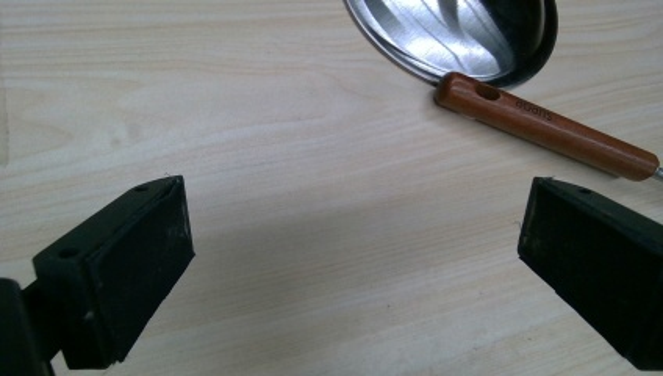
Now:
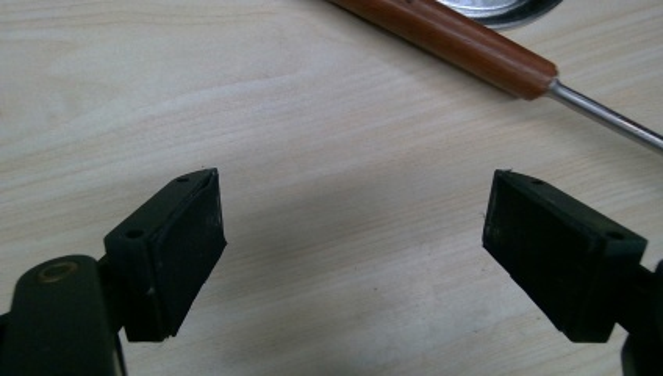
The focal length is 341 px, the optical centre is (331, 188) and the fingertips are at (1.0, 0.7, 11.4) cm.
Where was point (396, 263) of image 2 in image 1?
[406, 284]
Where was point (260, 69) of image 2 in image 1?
[294, 113]
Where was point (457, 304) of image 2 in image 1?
[458, 323]
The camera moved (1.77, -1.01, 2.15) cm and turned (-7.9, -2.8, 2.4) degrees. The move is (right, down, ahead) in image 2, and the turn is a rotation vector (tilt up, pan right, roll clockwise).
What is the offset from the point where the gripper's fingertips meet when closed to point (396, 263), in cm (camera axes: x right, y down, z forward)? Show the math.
Match in image 1: (406, 284)
Lens distortion: small
With the camera's turn undone = (406, 284) rotated by (7.9, 2.8, -2.4) degrees = (424, 232)
Shift in y = 232 - 263 = -31 px
Pixels from centre = 232 - 188 = 44 px
Depth = (focal length * move down - pixels from centre * move ahead) / shift = (341 * (-1.01) - 44 * 2.15) / (-31) = (-344.41 - 94.6) / (-31) = -439.01 / (-31) = 14.2 cm
Right of the camera = (x - centre x) * depth / focal length = (396 - 331) * 14.2 / 341 = 2.7 cm
Down from the camera = (y - centre y) * depth / focal length = (263 - 188) * 14.2 / 341 = 3.1 cm
Offset = (right, down, depth) - fingertips = (2.7, 3.1, 14.2) - (1.0, 0.7, 11.4) = (1.7, 2.4, 2.8) cm
Is that point where the fingertips would close? no
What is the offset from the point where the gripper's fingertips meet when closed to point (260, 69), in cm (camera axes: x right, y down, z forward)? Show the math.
Match in image 1: (294, 113)
Lens distortion: small
With the camera's turn undone = (294, 113) rotated by (7.9, 2.8, -2.4) degrees = (305, 64)
Shift in x = 305 - 260 = 45 px
Pixels from centre = 305 - 331 = -26 px
Depth = (focal length * move right - pixels from centre * move ahead) / shift = (341 * 1.77 - (-26) * 2.15) / 45 = (603.57 - (-55.9)) / 45 = 659.47 / 45 = 14.7 cm
Right of the camera = (x - centre x) * depth / focal length = (260 - 331) * 14.7 / 341 = -3.1 cm
Down from the camera = (y - centre y) * depth / focal length = (69 - 188) * 14.7 / 341 = -5.1 cm
Offset = (right, down, depth) - fingertips = (-3.1, -5.1, 14.7) - (1.0, 0.7, 11.4) = (-4.1, -5.8, 3.3) cm
Is that point where the fingertips would close? no
